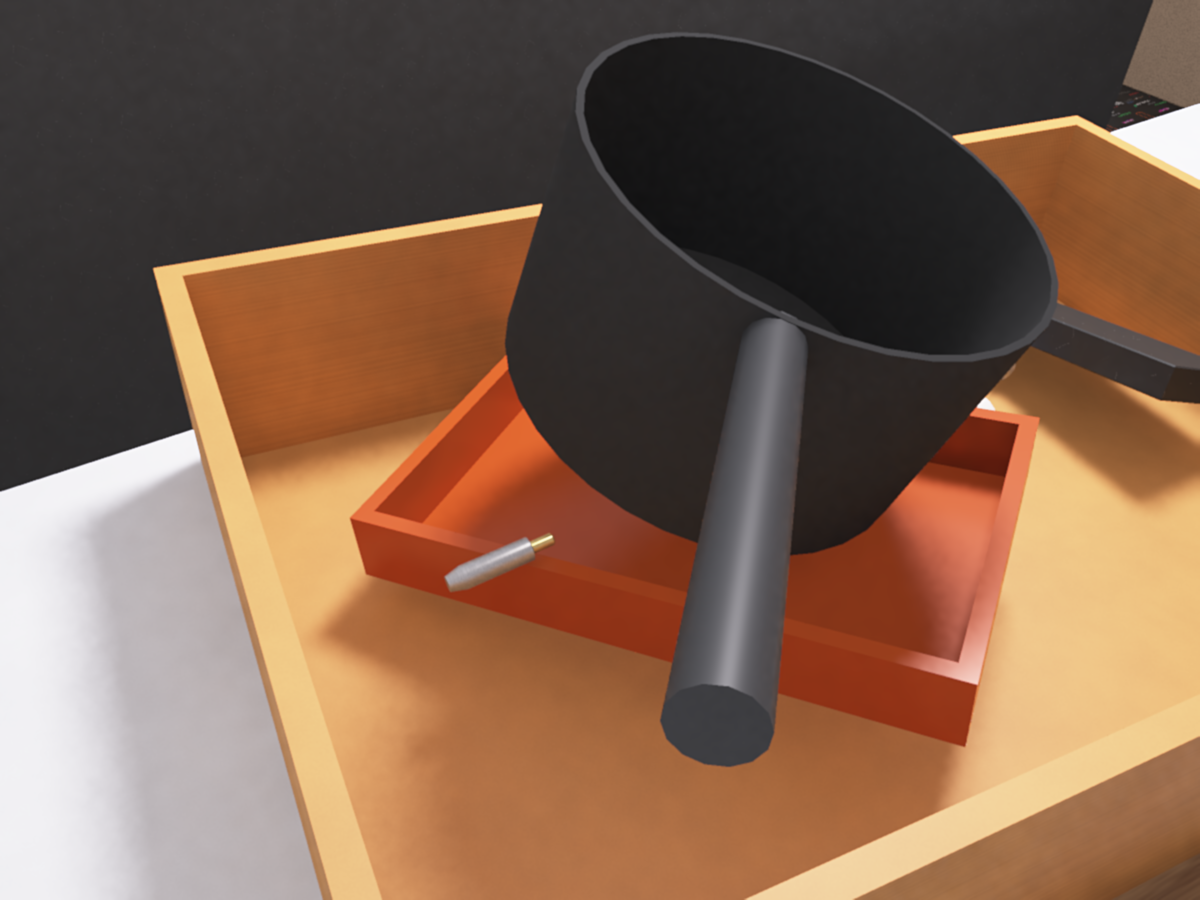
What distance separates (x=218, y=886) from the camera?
1.315 ft

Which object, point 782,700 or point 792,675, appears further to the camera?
point 782,700

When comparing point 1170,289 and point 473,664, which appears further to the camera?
point 1170,289

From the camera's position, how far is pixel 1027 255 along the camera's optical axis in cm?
43.5

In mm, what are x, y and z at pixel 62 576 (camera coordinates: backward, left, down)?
(-516, 262, 62)

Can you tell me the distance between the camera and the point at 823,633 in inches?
15.74

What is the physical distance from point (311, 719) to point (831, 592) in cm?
23.7

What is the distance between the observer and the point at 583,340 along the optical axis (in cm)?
39.0

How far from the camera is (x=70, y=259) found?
0.740 metres

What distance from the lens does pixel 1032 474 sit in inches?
24.00

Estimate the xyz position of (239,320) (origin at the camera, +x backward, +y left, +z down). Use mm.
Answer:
(-535, 182, -65)

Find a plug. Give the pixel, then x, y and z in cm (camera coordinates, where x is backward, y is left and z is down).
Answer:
[496,562], at (-43.5, 4.2, 4.6)

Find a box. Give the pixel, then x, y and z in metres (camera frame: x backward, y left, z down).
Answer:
(1122,356), at (-0.593, -0.293, -0.052)

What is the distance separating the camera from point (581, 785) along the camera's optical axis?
1.439ft

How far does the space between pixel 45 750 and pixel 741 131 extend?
1.344 ft

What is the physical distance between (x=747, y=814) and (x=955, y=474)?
0.651 feet

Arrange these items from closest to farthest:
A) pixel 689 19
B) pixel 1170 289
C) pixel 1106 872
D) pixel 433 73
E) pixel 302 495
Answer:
pixel 1106 872 → pixel 302 495 → pixel 1170 289 → pixel 433 73 → pixel 689 19

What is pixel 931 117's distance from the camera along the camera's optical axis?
1217 millimetres

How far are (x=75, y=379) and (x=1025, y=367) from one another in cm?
67.8
